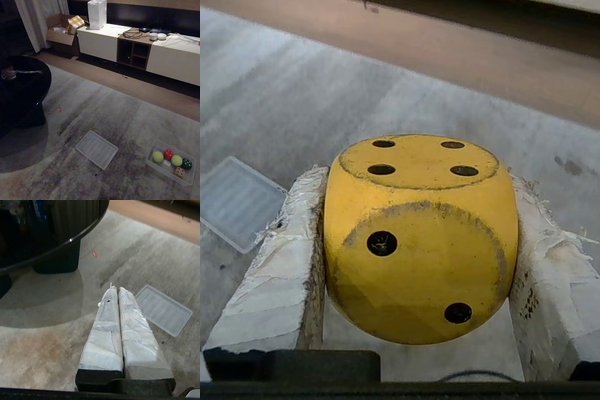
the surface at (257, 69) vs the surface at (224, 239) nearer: The surface at (224, 239)
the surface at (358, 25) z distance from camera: 1319 millimetres
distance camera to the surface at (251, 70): 1191 millimetres
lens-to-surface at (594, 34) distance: 1197 millimetres
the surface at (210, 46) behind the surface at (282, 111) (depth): 232 millimetres
